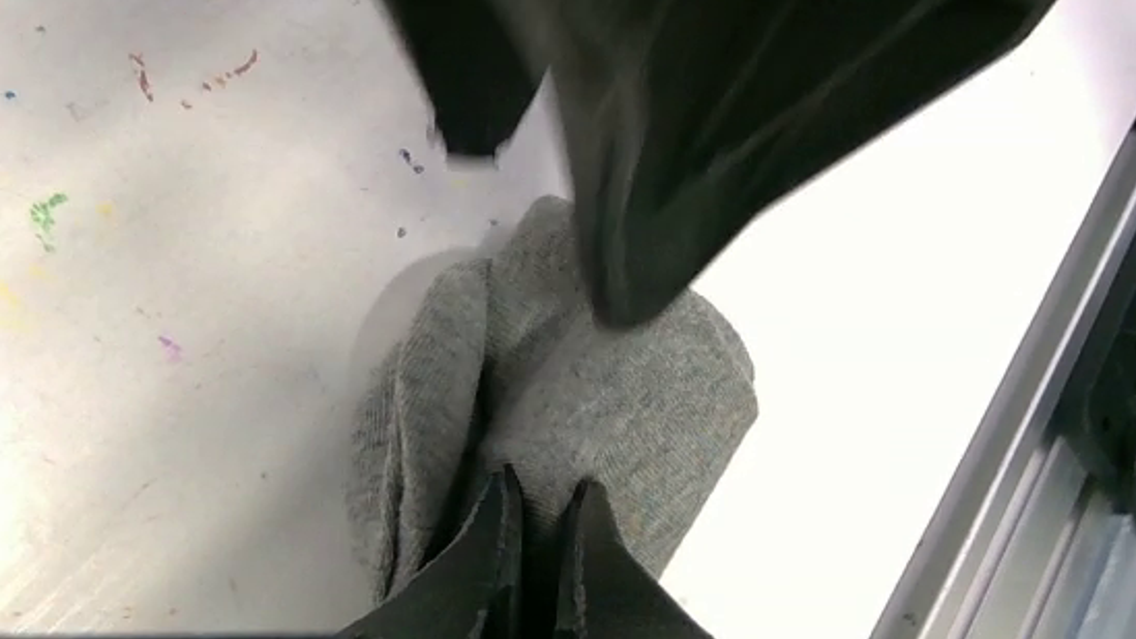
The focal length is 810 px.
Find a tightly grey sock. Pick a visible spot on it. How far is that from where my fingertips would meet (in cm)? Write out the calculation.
Where the fingertips would meet: at (556, 496), depth ≈ 14.9 cm
Tightly grey sock: at (501, 375), depth ≈ 15.9 cm
Forward = object depth - fingertip depth = 15.9 - 14.9 = 1.0 cm
Right of the fingertips ≈ -1.1 cm
Down from the fingertips ≈ -2.3 cm
Distance = sqrt(forward^2 + right^2 + down^2) = sqrt(1.0^2 + (-1.1)^2 + (-2.3)^2) = 2.7 cm
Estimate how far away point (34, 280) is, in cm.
13.8
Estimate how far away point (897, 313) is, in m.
0.252
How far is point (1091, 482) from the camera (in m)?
0.297
